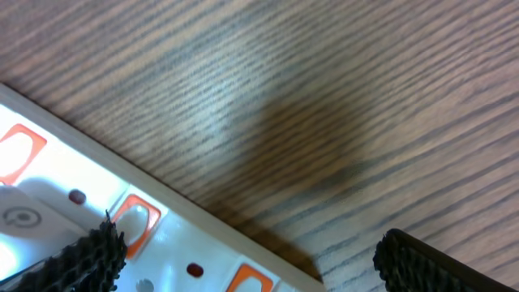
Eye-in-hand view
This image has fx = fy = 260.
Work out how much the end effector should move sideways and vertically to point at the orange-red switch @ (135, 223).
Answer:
4.8cm left; 0.0cm up
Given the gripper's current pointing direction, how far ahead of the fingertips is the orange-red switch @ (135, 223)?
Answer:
0.9cm
